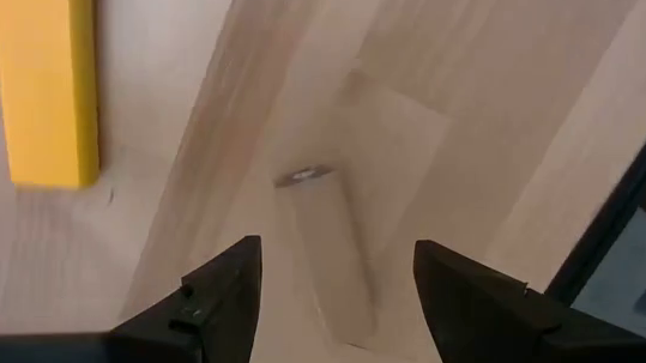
<question>Give me the range from the camera to pixel (344, 0). Round it.</question>
<answer>About 15 centimeters.</answer>
<question>Give me the range from the camera to pixel (445, 215). Round it.</question>
<answer>About 18 centimeters.</answer>
<question>Give me the range from the camera to pixel (424, 340). Round it.</question>
<answer>About 20 centimeters.</answer>
<question>Give me the range from the camera to pixel (173, 318). Round it.</question>
<answer>About 6 centimeters.</answer>
